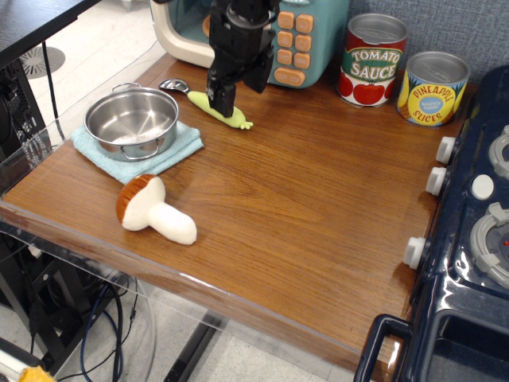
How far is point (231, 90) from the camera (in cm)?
47.7
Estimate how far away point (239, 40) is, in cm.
45.4
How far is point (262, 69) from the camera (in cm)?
52.0
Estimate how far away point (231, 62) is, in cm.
47.5
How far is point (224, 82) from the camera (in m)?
0.474
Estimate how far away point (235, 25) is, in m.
0.437
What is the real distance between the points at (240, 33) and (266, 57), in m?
0.068
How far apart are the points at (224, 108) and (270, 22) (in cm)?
9.7
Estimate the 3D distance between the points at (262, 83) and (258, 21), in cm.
10.9
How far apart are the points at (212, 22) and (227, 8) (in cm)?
2.1
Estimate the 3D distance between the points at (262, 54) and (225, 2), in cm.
7.5
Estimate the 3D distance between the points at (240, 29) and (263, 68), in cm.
8.5
